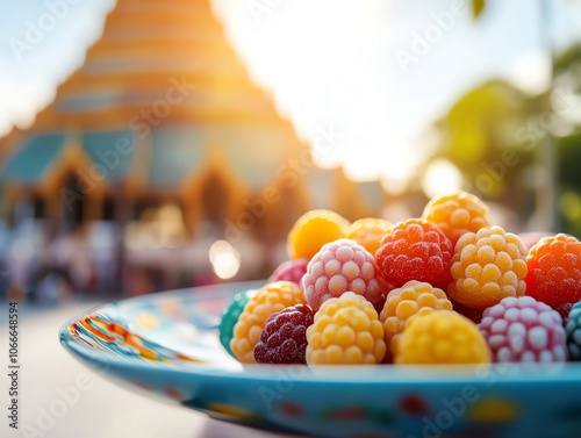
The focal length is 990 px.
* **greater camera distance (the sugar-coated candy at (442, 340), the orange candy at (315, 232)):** The orange candy
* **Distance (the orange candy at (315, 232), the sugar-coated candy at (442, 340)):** 12 cm
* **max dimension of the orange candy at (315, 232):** 2 cm
